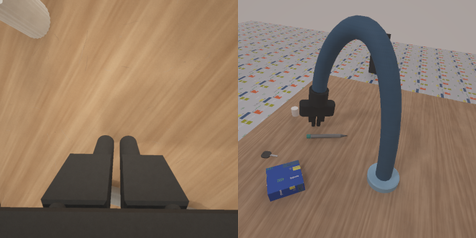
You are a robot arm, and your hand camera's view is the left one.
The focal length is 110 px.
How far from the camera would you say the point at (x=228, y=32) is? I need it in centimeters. 7.6 centimeters.
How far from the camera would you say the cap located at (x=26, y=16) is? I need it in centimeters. 7.1 centimeters.
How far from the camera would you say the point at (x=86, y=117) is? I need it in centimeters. 10.1 centimeters.
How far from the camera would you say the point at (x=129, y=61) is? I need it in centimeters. 8.6 centimeters.
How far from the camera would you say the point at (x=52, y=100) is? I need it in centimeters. 10.1 centimeters.
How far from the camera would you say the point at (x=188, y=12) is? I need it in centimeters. 7.6 centimeters.
